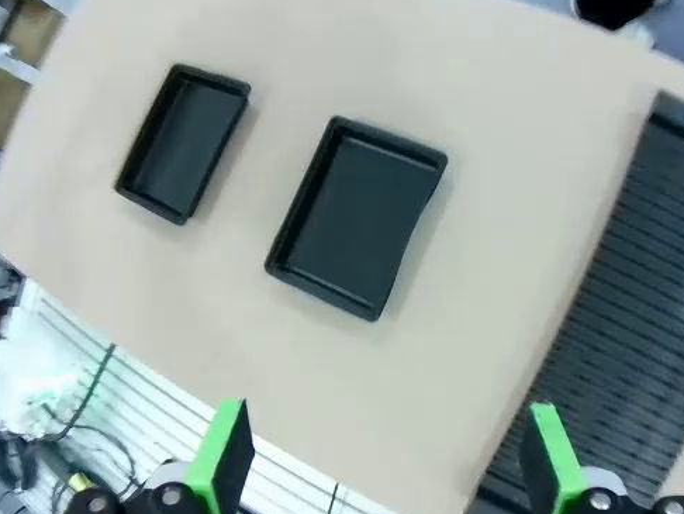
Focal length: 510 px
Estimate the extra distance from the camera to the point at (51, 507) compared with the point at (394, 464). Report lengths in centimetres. approximately 29.6 cm
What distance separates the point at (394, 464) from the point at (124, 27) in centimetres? approximately 74.6 cm
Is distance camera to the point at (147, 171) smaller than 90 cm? yes
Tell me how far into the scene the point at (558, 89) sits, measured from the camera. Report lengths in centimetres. approximately 49.6 cm
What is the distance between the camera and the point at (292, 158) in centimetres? approximately 58.3 cm
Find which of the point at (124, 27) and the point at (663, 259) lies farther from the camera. the point at (124, 27)
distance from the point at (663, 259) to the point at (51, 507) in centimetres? approximately 109.7 cm
